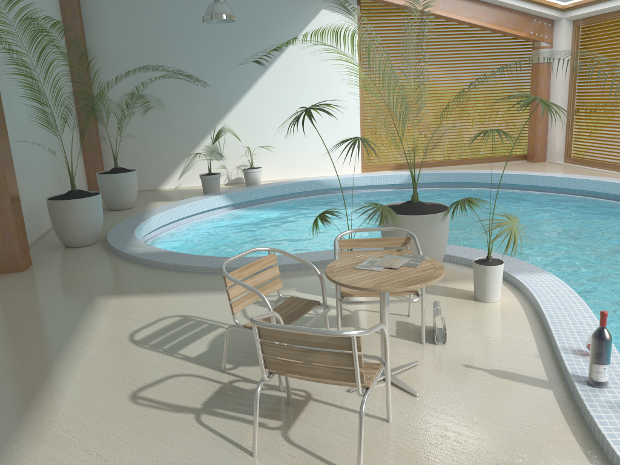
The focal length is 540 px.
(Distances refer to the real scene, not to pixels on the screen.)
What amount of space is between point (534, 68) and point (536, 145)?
5.57 ft

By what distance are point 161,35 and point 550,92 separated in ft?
27.6

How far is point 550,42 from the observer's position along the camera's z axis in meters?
11.7

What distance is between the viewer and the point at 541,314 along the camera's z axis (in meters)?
4.06

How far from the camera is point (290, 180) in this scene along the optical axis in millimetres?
11073

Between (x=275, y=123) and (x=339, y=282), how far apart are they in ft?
28.8

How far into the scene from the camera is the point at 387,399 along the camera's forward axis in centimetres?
286

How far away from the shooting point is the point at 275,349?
2.59 m

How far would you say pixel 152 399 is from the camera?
3.25 m

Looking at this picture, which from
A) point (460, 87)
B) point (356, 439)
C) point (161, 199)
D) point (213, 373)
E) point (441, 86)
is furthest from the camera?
point (460, 87)

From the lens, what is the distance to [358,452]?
8.11 ft

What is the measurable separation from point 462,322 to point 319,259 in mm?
1880

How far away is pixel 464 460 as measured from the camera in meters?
2.58

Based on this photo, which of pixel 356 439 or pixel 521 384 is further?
pixel 521 384

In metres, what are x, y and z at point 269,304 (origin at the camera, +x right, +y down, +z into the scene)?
(-0.24, 0.42, 3.16)

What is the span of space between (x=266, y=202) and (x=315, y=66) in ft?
10.2

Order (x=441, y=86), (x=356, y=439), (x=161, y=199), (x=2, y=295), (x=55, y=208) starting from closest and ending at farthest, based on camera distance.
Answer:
(x=356, y=439), (x=2, y=295), (x=55, y=208), (x=161, y=199), (x=441, y=86)

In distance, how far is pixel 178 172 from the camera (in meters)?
11.2

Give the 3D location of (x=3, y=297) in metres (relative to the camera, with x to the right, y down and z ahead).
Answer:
(-2.96, 0.63, 5.18)

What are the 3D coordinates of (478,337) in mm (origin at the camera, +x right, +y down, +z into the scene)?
(1205, 750, 3836)

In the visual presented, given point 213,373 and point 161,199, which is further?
point 161,199

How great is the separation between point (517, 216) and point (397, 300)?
551cm

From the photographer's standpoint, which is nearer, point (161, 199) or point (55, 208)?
point (55, 208)
